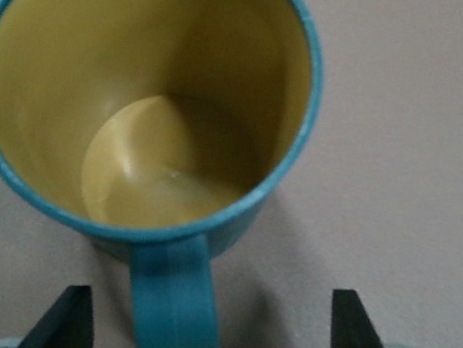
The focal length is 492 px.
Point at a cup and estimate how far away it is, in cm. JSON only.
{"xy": [143, 89], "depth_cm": 20.1}
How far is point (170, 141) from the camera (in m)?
0.204
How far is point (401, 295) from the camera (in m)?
0.192
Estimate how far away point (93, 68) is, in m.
0.168
